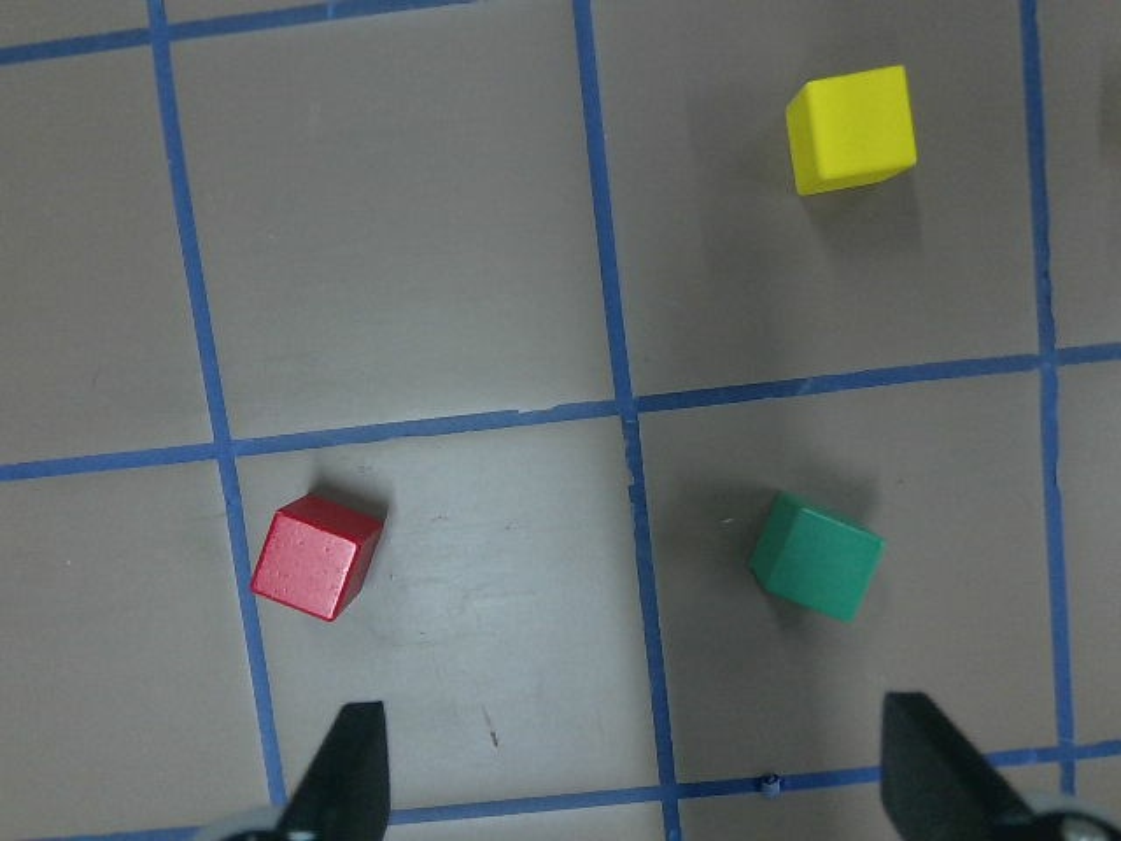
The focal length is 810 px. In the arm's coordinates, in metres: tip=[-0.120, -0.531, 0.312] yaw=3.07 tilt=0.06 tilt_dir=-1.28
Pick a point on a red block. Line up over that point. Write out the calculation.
Red block: pixel (317, 552)
Spot straight below the gripper: (602, 489)
Gap right in the picture ≈ -0.152 m
Gap up in the picture ≈ -0.024 m
Picture right, in the arm's axes = (cos(yaw), sin(yaw)) = (cos(3.07), sin(3.07)) = (-0.997, 0.072)
Picture up, in the arm's axes = (-sin(yaw), cos(yaw)) = (-0.072, -0.997)
Move = gap right × picture right + gap up × picture up = -0.152 × (-0.997, 0.072) + (-0.024) × (-0.072, -0.997) = (0.153, 0.013) m
New position = tip + move = (-0.120, -0.531) + (0.153, 0.013) = (0.033, -0.518) m
Length of the move = √(0.153² + 0.013²) = 0.154 m
Lined up already (within 0.02 m)? 0.154 ≥ 0.02, so no
